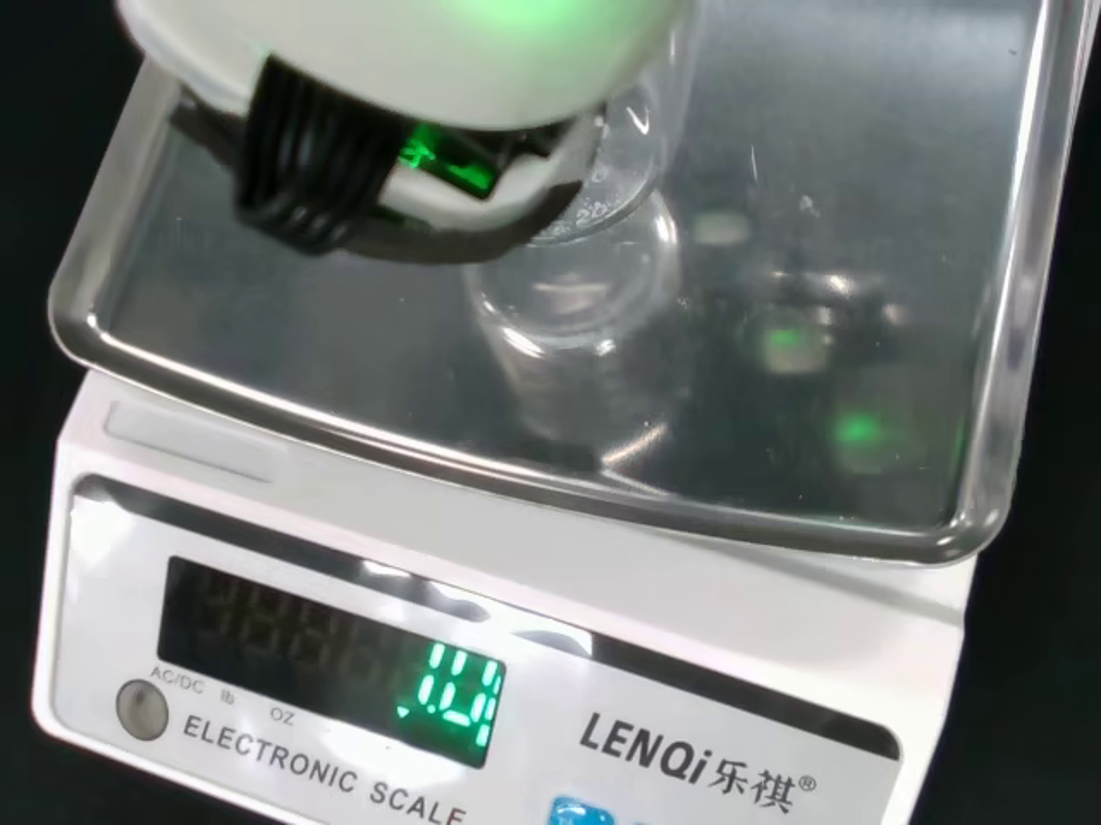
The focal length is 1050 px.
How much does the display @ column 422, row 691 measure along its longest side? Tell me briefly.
My estimate is 77 millimeters.
